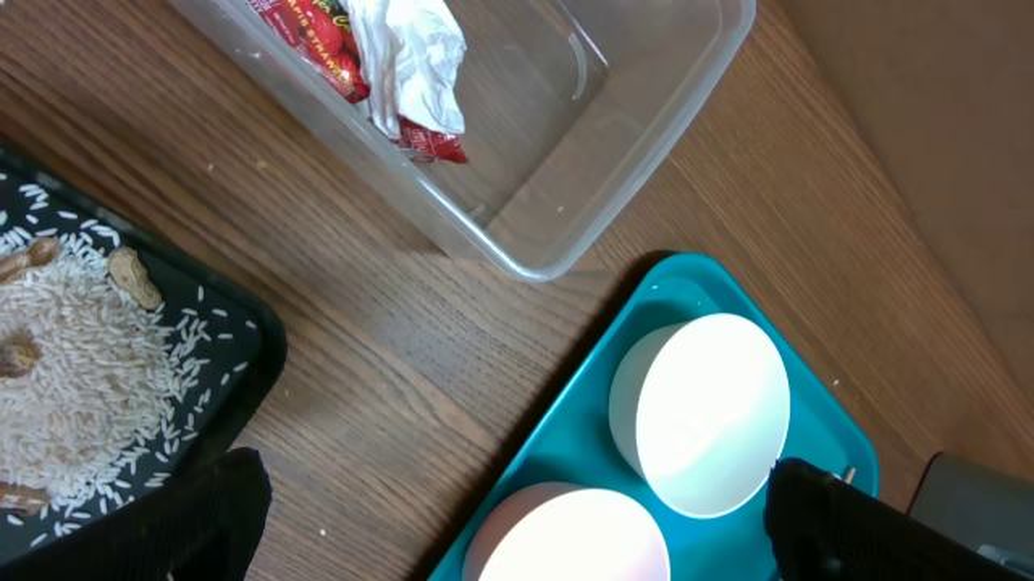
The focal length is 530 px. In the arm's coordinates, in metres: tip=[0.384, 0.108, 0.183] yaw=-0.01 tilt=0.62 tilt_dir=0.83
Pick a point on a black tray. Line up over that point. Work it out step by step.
Black tray: pixel (256, 347)
Spot straight below the gripper: (353, 354)
Error right in the image ~ -0.044 m
Error up in the image ~ 0.006 m
Image right, in the arm's axes = (cos(yaw), sin(yaw)) = (cos(-0.01), sin(-0.01)) = (1.000, -0.010)
Image up, in the arm's axes = (-sin(yaw), cos(yaw)) = (0.010, 1.000)
Move = error right * image right + error up * image up = -0.044 * (1.000, -0.010) + 0.006 * (0.010, 1.000) = (-0.044, 0.006) m
New position = tip + move = (0.384, 0.108) + (-0.044, 0.006) = (0.340, 0.114) m
Distance to move = sqrt((-0.044)**2 + 0.006**2) = 0.044 m
Lined up before the move (within 0.02 m)? 0.044 >= 0.02, so no
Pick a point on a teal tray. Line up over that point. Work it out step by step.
Teal tray: pixel (719, 547)
Spot straight below the gripper: (353, 354)
Error right in the image ~ 0.256 m
Error up in the image ~ -0.150 m
Image right, in the arm's axes = (cos(yaw), sin(yaw)) = (cos(-0.01), sin(-0.01)) = (1.000, -0.010)
Image up, in the arm's axes = (-sin(yaw), cos(yaw)) = (0.010, 1.000)
Move = error right * image right + error up * image up = 0.256 * (1.000, -0.010) + (-0.150) * (0.010, 1.000) = (0.255, -0.153) m
New position = tip + move = (0.384, 0.108) + (0.255, -0.153) = (0.639, -0.045) m
Distance to move = sqrt(0.255**2 + (-0.153)**2) = 0.297 m
Lined up before the move (within 0.02 m)? 0.297 >= 0.02, so no
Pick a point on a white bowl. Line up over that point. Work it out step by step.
White bowl: pixel (701, 384)
Spot straight below the gripper: (353, 354)
Error right in the image ~ 0.216 m
Error up in the image ~ -0.027 m
Image right, in the arm's axes = (cos(yaw), sin(yaw)) = (cos(-0.01), sin(-0.01)) = (1.000, -0.010)
Image up, in the arm's axes = (-sin(yaw), cos(yaw)) = (0.010, 1.000)
Move = error right * image right + error up * image up = 0.216 * (1.000, -0.010) + (-0.027) * (0.010, 1.000) = (0.216, -0.029) m
New position = tip + move = (0.384, 0.108) + (0.216, -0.029) = (0.600, 0.079) m
Distance to move = sqrt(0.216**2 + (-0.029)**2) = 0.218 m
Lined up before the move (within 0.02 m)? 0.218 >= 0.02, so no
